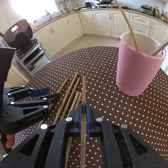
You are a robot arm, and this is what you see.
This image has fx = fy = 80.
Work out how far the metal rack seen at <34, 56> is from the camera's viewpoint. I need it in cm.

69.0 cm.

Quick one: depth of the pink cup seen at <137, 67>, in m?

0.094 m.

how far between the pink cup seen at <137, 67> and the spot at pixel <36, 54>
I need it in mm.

882 mm.

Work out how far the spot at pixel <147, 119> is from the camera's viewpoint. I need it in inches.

4.5 in.

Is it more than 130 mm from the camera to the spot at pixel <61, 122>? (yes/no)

No.

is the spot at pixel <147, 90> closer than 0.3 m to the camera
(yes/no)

Yes.

